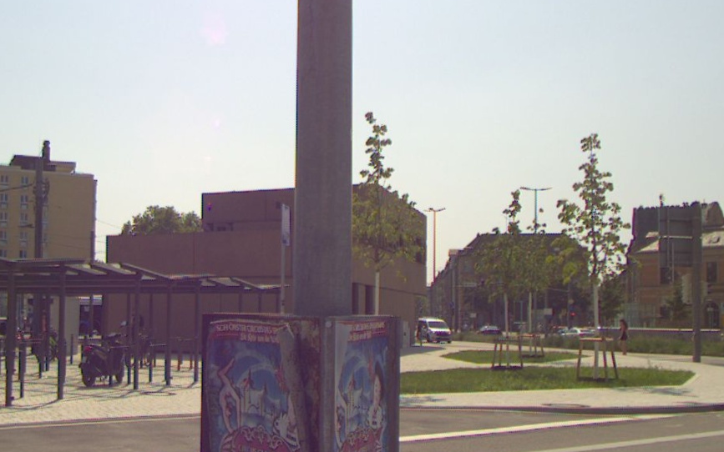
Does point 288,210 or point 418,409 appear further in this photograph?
point 418,409

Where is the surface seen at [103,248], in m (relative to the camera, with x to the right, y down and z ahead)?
(-10.59, 0.83, 32.49)

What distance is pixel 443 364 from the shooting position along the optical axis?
27228 millimetres

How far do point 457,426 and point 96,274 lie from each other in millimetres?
9478

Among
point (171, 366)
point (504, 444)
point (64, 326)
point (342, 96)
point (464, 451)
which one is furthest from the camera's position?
point (64, 326)

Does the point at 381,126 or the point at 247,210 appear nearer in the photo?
the point at 381,126

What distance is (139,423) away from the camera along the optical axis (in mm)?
10363

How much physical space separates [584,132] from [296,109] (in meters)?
20.6

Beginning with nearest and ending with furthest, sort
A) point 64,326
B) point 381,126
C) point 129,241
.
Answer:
1. point 381,126
2. point 64,326
3. point 129,241

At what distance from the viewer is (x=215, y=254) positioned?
31338 mm

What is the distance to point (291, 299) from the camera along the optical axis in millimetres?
2639

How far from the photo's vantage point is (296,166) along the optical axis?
2646 mm

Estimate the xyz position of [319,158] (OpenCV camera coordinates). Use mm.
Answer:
(-143, -207, 2654)

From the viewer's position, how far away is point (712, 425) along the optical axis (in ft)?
39.0

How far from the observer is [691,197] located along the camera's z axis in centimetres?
3631

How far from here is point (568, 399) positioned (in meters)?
14.1

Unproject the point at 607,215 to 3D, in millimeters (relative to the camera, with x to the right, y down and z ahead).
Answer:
(5916, -208, 22073)

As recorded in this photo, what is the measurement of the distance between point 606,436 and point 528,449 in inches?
67.3

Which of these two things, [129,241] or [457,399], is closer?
[457,399]

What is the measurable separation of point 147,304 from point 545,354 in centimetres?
1528

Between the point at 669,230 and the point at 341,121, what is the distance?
36.0 meters

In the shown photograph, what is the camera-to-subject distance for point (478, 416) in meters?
12.3

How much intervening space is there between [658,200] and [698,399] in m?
22.7
